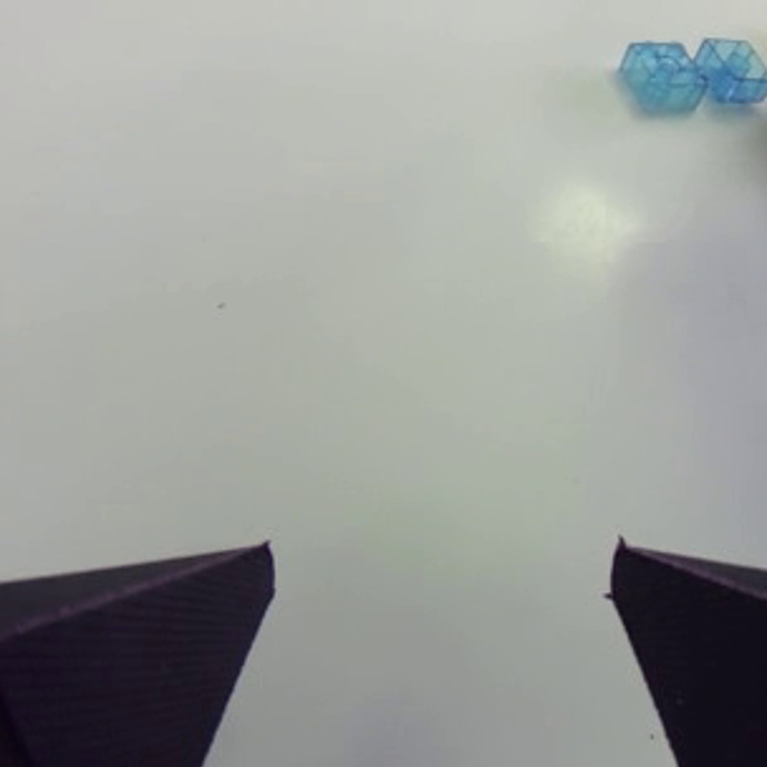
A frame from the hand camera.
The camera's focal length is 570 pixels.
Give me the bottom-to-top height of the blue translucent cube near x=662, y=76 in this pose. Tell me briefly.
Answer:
Its top is 1.9 cm up.
